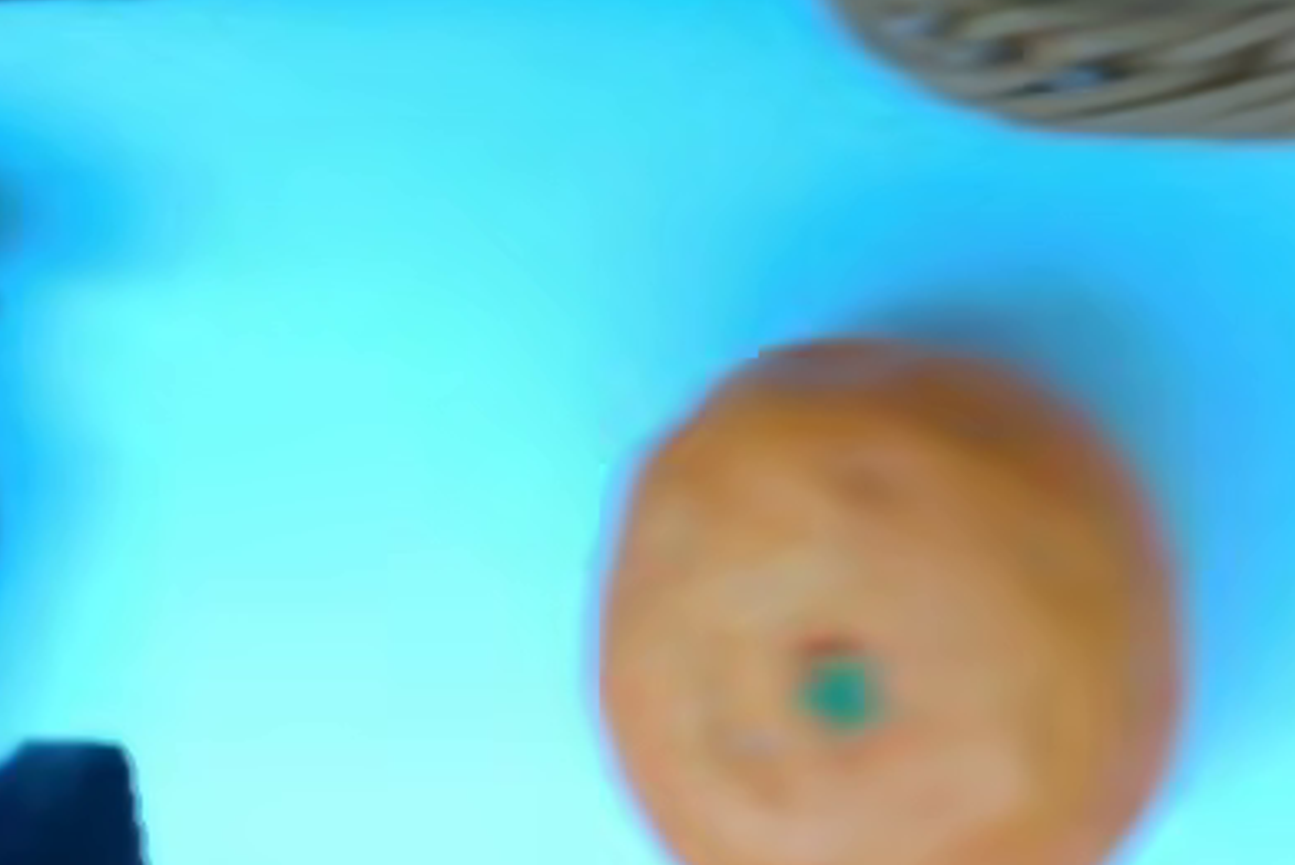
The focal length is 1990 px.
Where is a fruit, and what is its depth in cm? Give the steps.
Location: (889, 644)
Endpoints: (611, 588), (1179, 723)
Size in pixels = √((1179 - 611)² + (723 - 588)²) = 584 px
Actual size ≈ 7.1 cm
Depth = focal length · actual size / size in pixels = 1990 · 7.1 / 584 = 24.2 cm
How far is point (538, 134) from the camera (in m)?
0.28
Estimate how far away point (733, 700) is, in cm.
23.2
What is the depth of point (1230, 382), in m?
0.27
